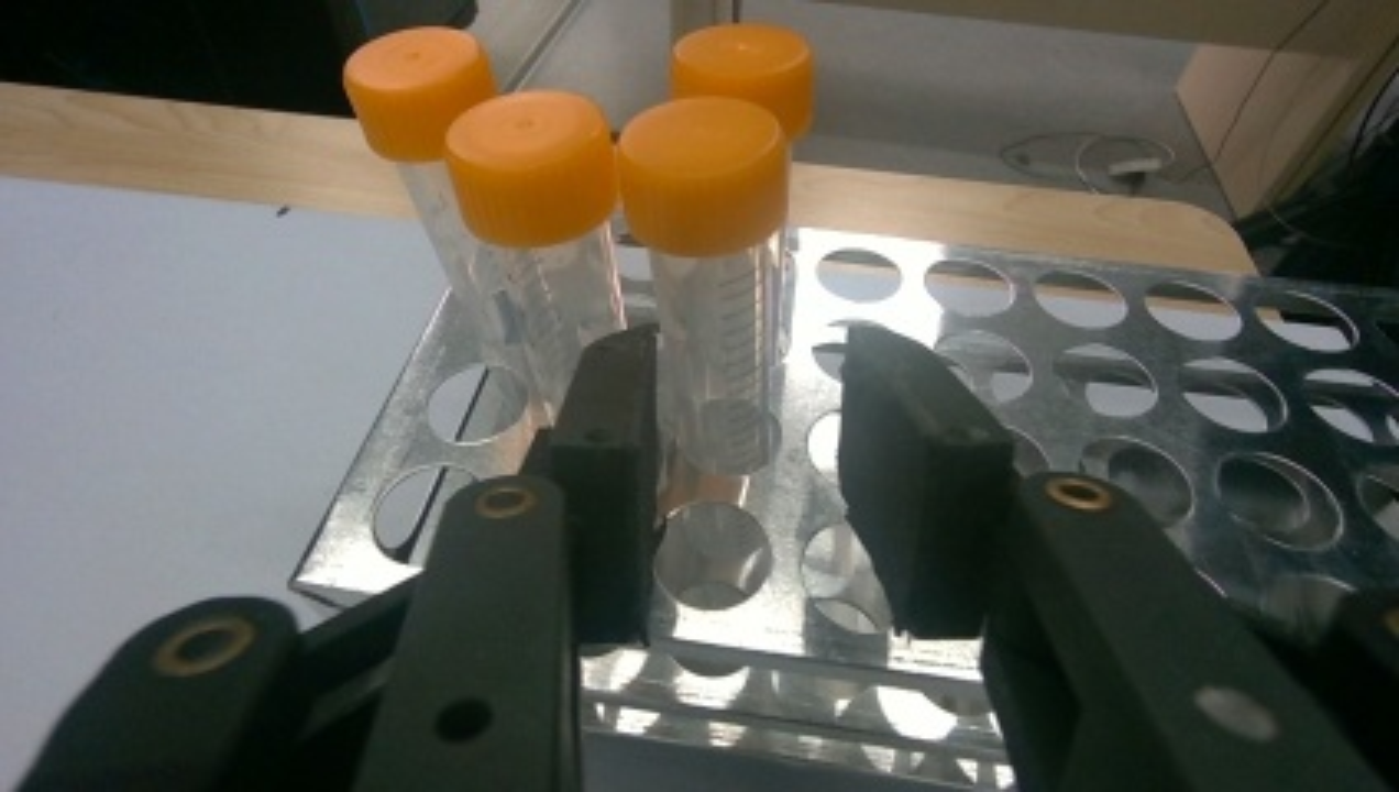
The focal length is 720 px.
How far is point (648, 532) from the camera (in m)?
0.08
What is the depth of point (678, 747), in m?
0.16
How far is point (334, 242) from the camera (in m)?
0.27
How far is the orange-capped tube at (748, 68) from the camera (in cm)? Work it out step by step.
Actual span ~ 2.0 cm
Edge pixels: (679, 45), (813, 91)
Apparent span = sqrt((813 - 679)**2 + (91 - 45)**2) = 142 px
Distance = focal length * actual span / apparent span = 720 * 2.0 / 142 = 10.1 cm
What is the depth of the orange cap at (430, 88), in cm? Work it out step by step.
Actual span ~ 2.1 cm
Edge pixels: (357, 118), (489, 66)
Apparent span = sqrt((489 - 357)**2 + (118 - 66)**2) = 142 px
Distance = focal length * actual span / apparent span = 720 * 2.1 / 142 = 10.6 cm
